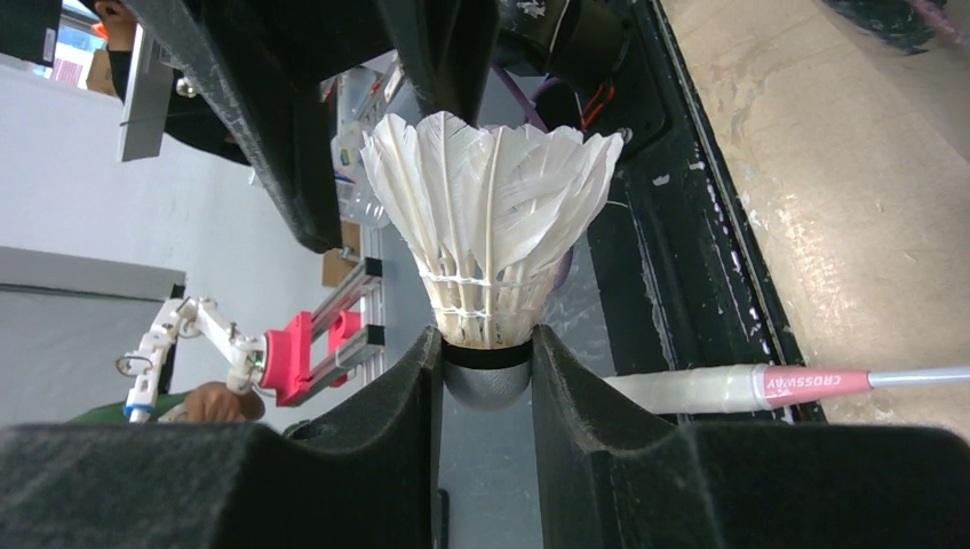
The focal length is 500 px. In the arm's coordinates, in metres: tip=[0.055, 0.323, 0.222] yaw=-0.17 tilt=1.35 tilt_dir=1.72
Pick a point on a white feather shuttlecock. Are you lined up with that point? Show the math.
White feather shuttlecock: pixel (490, 193)
Spot straight below the gripper: (786, 370)
Error right in the picture ≈ 0.038 m, ignoring height (the point only appears left of the landing spot because of the viewpoint)
Error up in the picture ≈ 0.024 m
Picture right, in the arm's axes = (cos(yaw), sin(yaw)) = (cos(-0.17), sin(-0.17)) = (0.986, -0.169)
Picture up, in the arm's axes = (-sin(yaw), cos(yaw)) = (0.169, 0.986)
Move = error right × picture right + error up × picture up = 0.038 × (0.986, -0.169) + 0.024 × (0.169, 0.986) = (0.042, 0.017) m
Target = tip + move = (0.055, 0.323) + (0.042, 0.017) = (0.097, 0.340) m
Length of the move = √(0.042² + 0.017²) = 0.045 m
Lined up (within 0.02 m)? 0.045 ≥ 0.02, so no
